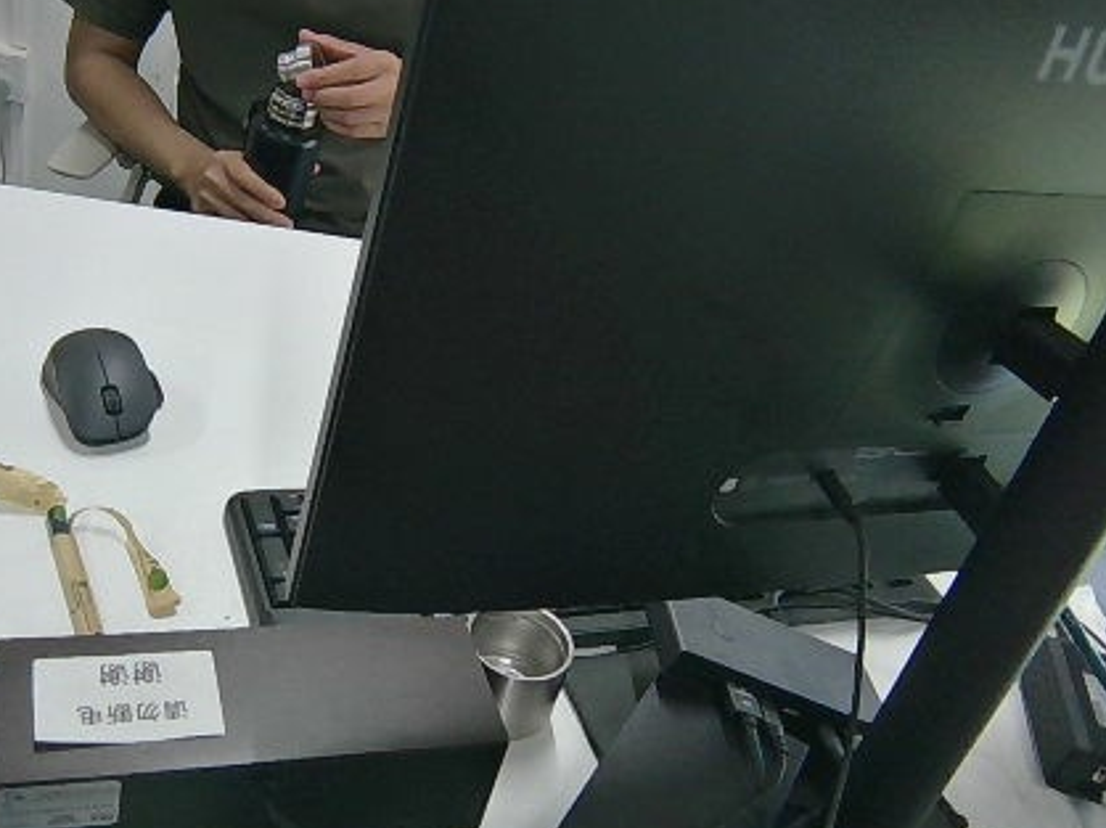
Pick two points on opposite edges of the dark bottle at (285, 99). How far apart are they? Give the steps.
True span ≈ 12.6 cm
Opposite edges: (277, 187), (291, 50)
Apparent span = √((291 − 277)² + (187 − 50)²) = 138 px
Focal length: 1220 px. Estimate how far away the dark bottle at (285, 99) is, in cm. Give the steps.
Depth = focal length × true span ÷ apparent span = 1220 × 12.6 ÷ 138 = 111.4 cm
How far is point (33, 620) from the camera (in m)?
0.651
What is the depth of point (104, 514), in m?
0.724
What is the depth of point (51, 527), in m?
0.704
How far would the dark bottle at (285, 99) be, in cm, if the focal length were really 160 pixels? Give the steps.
Depth = focal length × true span ÷ apparent span = 160 × 12.6 ÷ 138 = 14.6 cm
